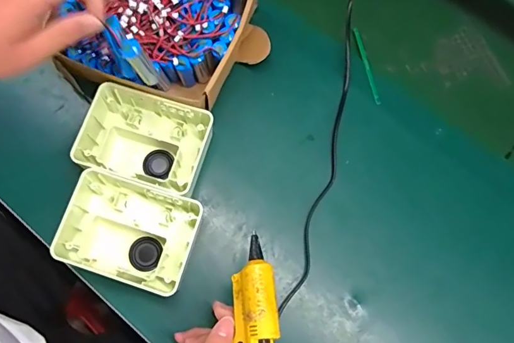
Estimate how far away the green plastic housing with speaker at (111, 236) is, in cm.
46.9
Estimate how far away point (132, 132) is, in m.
0.474
